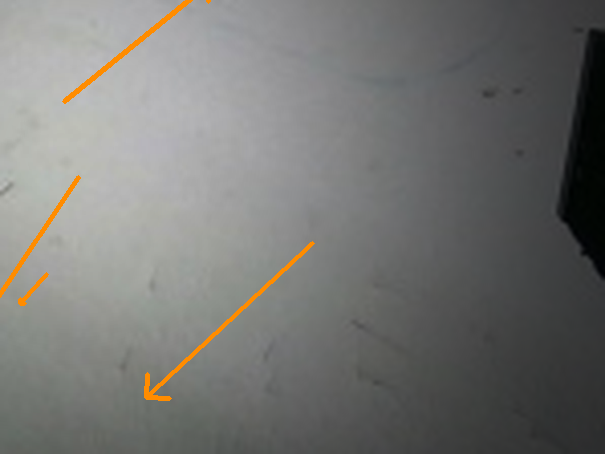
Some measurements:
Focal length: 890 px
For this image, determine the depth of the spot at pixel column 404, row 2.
0.244 metres
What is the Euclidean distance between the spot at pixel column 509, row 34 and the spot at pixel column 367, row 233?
0.080 metres
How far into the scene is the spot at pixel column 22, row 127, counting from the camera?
0.205 metres
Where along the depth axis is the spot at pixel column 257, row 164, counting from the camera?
0.206 metres
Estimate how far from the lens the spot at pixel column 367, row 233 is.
0.196 metres
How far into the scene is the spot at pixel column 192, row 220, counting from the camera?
0.194 metres
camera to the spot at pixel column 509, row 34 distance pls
0.240 metres
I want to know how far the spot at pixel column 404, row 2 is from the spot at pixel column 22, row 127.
0.110 metres
